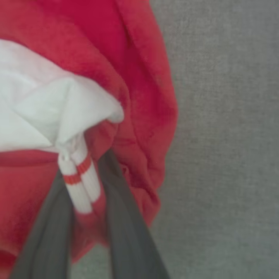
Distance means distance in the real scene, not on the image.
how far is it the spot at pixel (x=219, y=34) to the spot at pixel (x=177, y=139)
6.3 cm.

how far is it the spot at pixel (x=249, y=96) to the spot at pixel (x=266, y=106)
1.0 cm.

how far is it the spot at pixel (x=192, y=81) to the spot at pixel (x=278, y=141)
5.5 cm.

